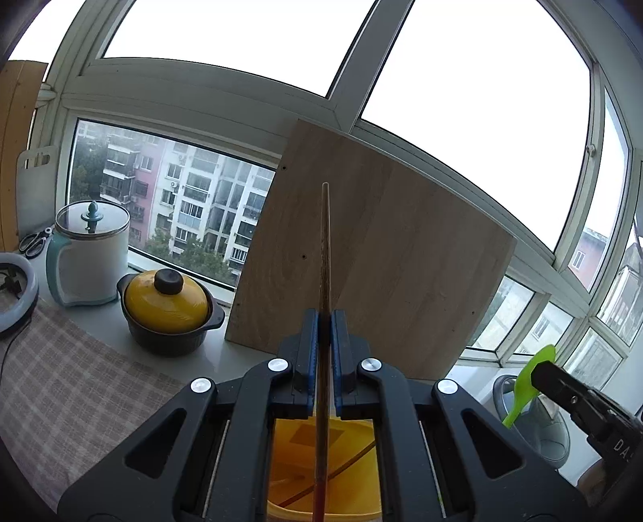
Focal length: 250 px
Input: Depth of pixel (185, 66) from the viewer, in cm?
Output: 30.5
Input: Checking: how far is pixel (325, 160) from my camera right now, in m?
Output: 0.367
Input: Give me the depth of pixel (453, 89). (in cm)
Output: 41.4
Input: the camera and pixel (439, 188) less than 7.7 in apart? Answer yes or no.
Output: no
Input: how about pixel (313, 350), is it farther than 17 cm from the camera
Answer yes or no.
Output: no
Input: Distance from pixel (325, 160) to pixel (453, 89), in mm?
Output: 377
